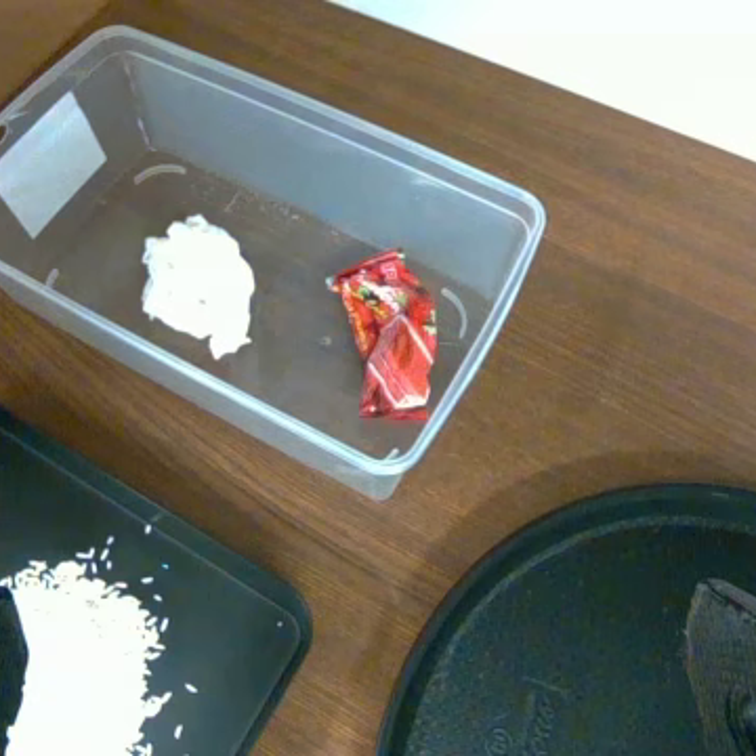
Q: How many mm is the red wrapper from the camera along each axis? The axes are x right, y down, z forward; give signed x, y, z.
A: (18, -27, 417)
